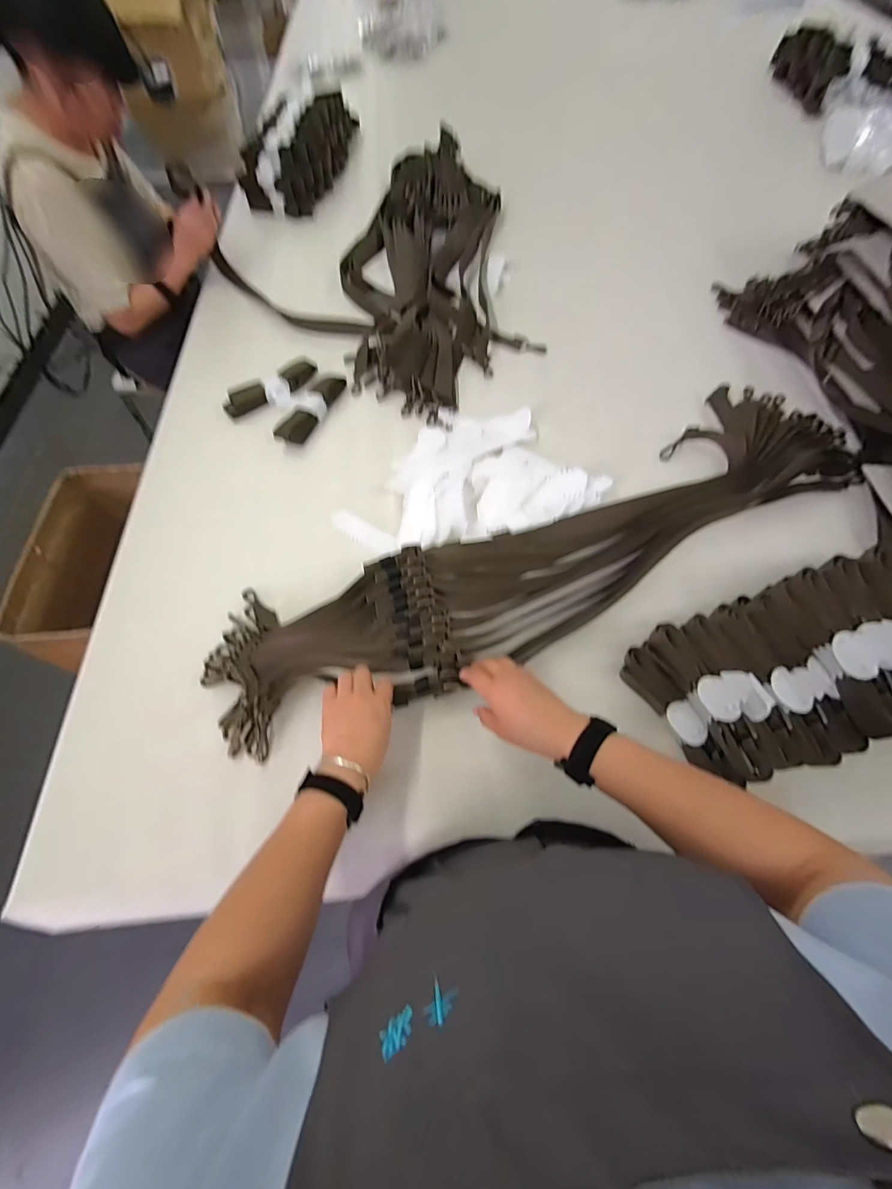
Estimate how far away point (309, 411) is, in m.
0.86
